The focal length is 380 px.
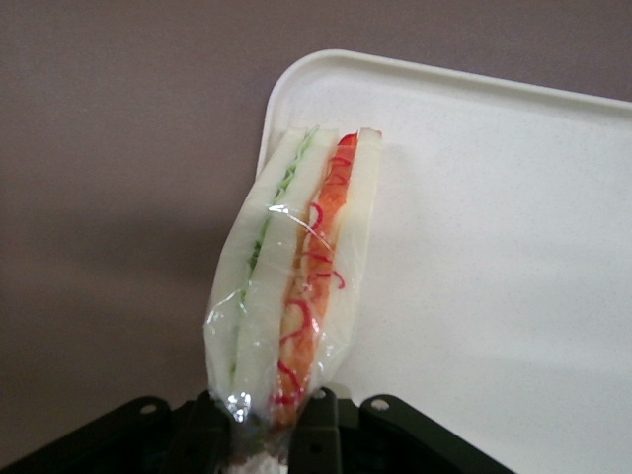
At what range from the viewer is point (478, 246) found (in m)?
0.208

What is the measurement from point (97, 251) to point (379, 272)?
0.543ft

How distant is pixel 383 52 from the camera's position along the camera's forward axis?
201 millimetres

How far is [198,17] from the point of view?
20.5 cm

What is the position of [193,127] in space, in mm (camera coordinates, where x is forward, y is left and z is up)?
(213, 70, 64)

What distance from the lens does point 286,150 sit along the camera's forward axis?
0.563ft

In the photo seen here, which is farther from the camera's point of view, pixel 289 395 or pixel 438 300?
pixel 438 300

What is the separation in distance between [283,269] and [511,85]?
0.155 meters

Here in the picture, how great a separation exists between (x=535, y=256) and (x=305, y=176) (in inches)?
5.43

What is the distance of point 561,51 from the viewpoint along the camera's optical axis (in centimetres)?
19.5

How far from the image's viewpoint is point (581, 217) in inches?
7.99

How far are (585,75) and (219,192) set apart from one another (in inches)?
7.95

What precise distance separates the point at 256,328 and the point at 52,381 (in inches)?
7.85

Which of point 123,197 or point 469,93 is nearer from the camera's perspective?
point 469,93

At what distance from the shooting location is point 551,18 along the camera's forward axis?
0.194 m

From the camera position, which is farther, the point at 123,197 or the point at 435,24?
the point at 123,197

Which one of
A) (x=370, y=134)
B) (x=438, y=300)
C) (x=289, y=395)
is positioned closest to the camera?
(x=289, y=395)

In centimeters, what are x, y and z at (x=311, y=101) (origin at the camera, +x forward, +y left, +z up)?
(20.3, 0.4, 7.5)

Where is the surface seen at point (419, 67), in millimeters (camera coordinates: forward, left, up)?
(196, -52, 90)

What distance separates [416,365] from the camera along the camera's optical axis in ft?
0.713

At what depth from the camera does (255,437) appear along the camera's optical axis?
0.358ft

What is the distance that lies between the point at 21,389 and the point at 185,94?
0.688ft

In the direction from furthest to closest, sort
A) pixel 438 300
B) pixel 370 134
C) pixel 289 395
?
pixel 438 300, pixel 370 134, pixel 289 395
